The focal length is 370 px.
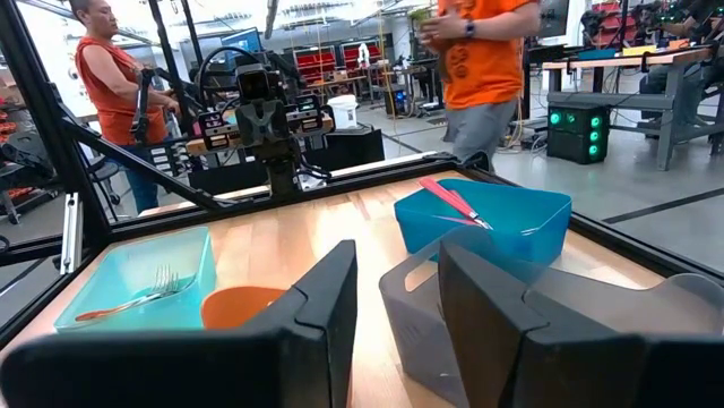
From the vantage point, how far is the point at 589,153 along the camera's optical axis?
10.841 feet

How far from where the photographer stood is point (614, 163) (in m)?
3.218

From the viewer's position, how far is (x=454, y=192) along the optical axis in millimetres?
520

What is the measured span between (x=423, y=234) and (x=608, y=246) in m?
0.216

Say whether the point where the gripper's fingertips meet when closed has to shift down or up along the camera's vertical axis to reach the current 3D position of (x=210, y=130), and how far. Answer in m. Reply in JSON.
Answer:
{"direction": "up", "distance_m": 0.128}

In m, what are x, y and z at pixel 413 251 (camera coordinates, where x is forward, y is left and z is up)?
(0.488, -0.070, -0.065)

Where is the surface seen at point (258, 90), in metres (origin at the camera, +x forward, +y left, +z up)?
(0.570, 0.159, 0.174)

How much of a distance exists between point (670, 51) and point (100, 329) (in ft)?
12.370

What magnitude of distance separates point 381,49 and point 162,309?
5.148 m

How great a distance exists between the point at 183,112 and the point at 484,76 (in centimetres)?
165.9

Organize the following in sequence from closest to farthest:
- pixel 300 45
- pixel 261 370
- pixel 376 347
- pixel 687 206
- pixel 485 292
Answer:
1. pixel 261 370
2. pixel 485 292
3. pixel 376 347
4. pixel 687 206
5. pixel 300 45

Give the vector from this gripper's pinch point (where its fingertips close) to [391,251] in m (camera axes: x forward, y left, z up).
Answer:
(0.398, -0.032, -0.048)

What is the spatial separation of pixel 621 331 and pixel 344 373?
0.286 m

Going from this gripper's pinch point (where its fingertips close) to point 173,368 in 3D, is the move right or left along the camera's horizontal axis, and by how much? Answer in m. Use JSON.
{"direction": "left", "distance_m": 0.029}

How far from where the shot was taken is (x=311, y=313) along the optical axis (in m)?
0.065

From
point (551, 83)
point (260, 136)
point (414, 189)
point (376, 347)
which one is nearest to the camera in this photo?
point (376, 347)

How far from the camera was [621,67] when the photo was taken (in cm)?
301.2

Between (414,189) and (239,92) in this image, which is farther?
(414,189)

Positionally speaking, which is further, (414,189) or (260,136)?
(414,189)

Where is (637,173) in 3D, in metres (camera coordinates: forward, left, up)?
(2.922, -2.223, 0.227)

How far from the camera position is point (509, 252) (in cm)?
38.2

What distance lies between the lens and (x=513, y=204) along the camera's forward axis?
19.03 inches

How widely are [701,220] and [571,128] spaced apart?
4.942ft

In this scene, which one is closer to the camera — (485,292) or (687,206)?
(485,292)

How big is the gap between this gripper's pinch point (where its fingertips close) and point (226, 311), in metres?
0.259

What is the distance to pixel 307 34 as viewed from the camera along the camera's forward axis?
4.847 meters

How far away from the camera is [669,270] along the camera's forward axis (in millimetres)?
363
